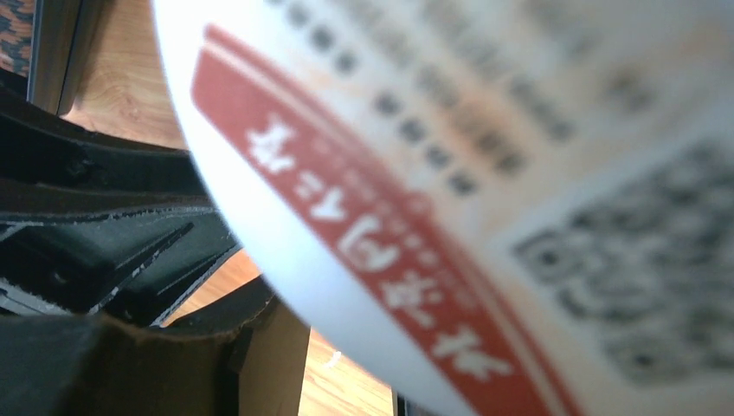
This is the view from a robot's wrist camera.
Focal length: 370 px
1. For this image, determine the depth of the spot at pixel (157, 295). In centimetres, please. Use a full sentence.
In camera coordinates, the spot at pixel (157, 295) has a depth of 15.8 cm.
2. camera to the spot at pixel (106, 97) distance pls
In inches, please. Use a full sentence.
The camera is separated from the spot at pixel (106, 97) by 10.3 in.
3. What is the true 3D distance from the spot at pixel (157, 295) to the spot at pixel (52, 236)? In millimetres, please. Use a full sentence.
The actual distance between the spot at pixel (157, 295) and the spot at pixel (52, 236) is close to 46 mm.
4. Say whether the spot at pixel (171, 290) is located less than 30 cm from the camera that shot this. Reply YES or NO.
YES.
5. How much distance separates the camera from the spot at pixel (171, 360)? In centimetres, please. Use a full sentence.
The spot at pixel (171, 360) lies at roughly 4.8 cm from the camera.
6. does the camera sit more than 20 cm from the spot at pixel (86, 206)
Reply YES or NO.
NO.
